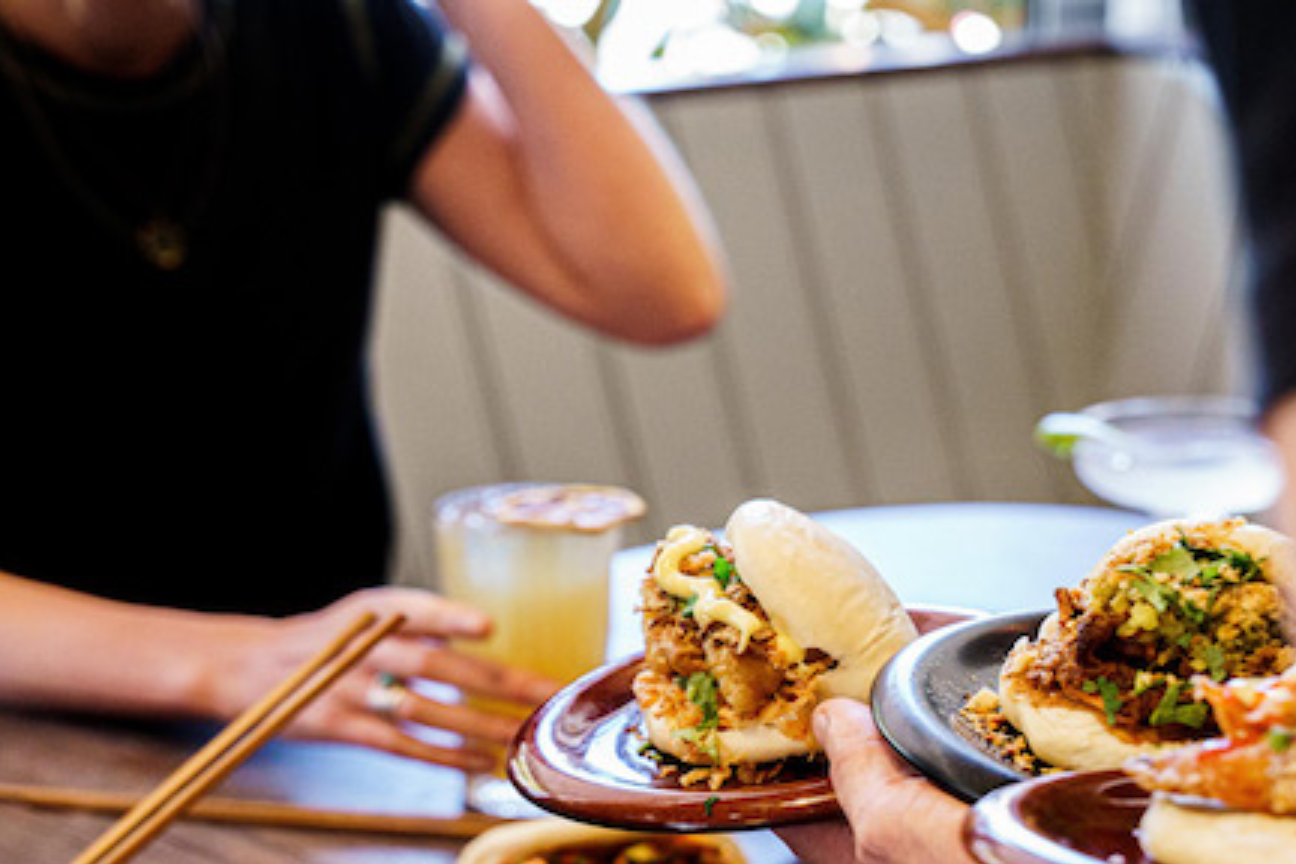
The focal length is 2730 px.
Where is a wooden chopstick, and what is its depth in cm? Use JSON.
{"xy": [235, 811], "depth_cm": 106.6}
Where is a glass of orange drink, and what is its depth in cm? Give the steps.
Pixel: (532, 583)
Edge pixels: (505, 814), (544, 484)
Size in pixels = √((544 - 505)² + (814 - 484)²) = 332 px
Actual size ≈ 14.0 cm
Distance = focal length × actual size / size in pixels = 2730 × 14.0 / 332 = 115.1 cm
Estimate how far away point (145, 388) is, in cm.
138.4
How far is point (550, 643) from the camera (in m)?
1.153
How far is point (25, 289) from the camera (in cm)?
134.6
